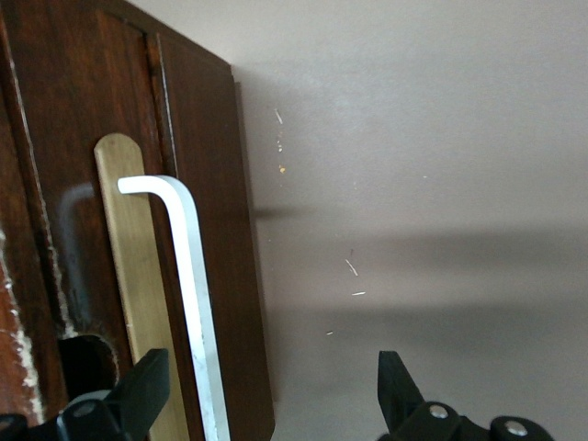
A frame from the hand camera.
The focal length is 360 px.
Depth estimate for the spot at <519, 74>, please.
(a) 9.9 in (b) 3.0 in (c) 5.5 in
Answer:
a
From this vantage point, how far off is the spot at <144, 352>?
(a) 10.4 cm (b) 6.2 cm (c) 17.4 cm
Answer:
c
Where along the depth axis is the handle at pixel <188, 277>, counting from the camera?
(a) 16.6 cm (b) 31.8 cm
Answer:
a
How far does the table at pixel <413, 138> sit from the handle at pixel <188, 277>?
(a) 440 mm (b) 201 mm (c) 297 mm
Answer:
b
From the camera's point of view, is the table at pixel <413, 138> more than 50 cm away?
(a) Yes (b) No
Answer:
b
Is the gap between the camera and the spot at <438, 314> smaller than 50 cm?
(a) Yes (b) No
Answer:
a
